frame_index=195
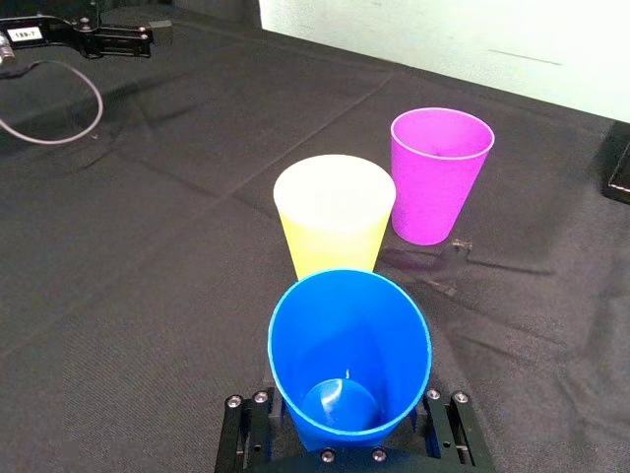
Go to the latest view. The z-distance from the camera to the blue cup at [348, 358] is 19 centimeters.
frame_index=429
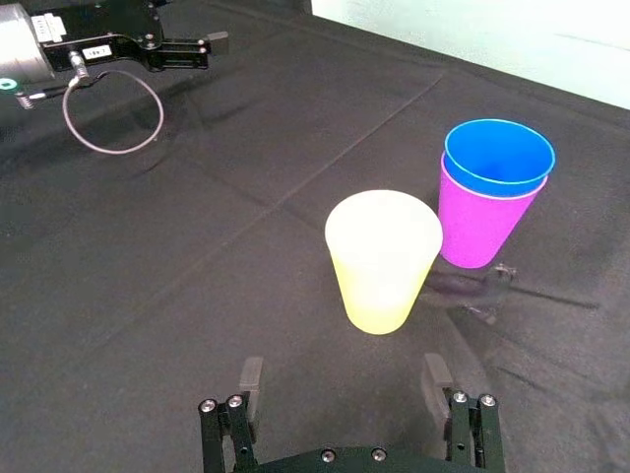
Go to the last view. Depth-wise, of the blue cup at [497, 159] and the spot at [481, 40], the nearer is the blue cup at [497, 159].
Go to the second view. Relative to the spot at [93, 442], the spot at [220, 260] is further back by 8 centimeters.
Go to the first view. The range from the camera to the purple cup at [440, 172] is 23 centimeters.
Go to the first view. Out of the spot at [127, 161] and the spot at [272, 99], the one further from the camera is the spot at [272, 99].
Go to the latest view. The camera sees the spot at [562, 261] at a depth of 29 centimeters.
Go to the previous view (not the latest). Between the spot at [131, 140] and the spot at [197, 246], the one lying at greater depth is the spot at [131, 140].
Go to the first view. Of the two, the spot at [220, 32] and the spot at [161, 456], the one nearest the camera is the spot at [161, 456].
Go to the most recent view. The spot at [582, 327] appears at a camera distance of 26 centimeters.
